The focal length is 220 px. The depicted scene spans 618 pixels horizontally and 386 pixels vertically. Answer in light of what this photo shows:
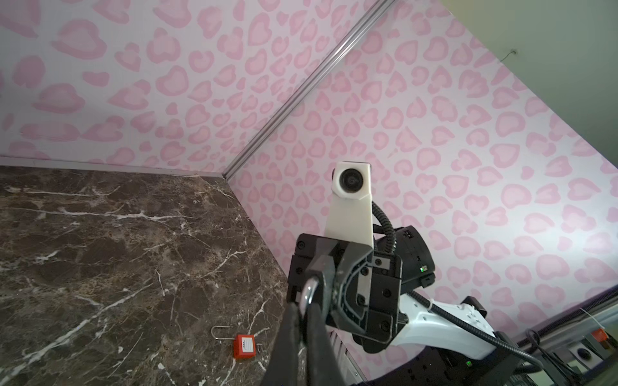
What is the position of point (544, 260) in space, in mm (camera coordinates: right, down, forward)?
(705, 183, 623)

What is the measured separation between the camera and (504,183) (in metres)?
0.649

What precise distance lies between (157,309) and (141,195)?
0.873 ft

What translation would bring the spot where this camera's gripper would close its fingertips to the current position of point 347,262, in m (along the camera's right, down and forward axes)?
(0.034, -0.005, 0.059)

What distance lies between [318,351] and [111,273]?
478mm

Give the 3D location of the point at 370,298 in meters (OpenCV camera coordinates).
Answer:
(0.061, 0.086, 0.187)

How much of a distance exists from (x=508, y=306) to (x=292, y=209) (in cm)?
74.2

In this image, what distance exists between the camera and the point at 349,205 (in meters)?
0.208

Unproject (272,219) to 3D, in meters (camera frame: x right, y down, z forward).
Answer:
(-0.116, 0.103, 0.900)

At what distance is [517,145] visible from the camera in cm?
63.7

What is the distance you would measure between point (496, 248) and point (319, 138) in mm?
653

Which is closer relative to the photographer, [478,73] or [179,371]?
[179,371]

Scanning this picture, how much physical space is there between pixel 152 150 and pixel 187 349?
470mm

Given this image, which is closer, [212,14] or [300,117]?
[212,14]

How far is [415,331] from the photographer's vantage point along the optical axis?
28.9 centimetres

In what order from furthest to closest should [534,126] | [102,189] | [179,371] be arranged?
[534,126], [102,189], [179,371]

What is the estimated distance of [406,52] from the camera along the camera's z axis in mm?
717

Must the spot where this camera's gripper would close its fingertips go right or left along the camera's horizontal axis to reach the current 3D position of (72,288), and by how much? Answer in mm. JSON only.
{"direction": "left", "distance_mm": 354}

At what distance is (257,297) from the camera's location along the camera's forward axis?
0.622m

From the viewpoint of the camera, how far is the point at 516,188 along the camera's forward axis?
0.641 m

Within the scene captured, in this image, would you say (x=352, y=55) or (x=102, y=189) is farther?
(x=352, y=55)

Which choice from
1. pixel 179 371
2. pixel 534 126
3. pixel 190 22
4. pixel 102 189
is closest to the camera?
pixel 179 371

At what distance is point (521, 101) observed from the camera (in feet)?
2.070

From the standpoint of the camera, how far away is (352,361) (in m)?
0.783

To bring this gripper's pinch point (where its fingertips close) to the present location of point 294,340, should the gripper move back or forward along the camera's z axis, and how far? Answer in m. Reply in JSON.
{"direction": "back", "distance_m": 0.022}

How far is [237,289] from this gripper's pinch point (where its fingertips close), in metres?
0.552

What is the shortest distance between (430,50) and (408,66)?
0.240ft
